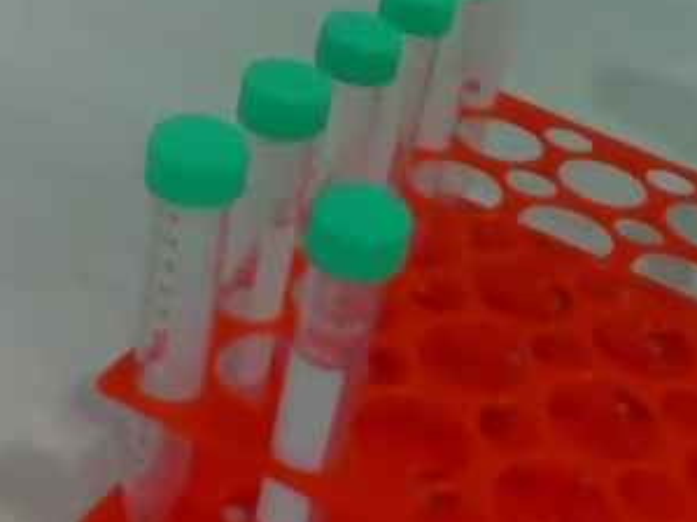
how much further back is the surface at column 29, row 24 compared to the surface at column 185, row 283 approximately 9.7 inches
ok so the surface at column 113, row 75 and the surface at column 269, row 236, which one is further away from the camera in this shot the surface at column 113, row 75
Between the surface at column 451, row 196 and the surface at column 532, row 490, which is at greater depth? the surface at column 451, row 196
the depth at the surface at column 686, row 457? approximately 13.3 inches
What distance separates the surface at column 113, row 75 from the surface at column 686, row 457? approximately 11.1 inches
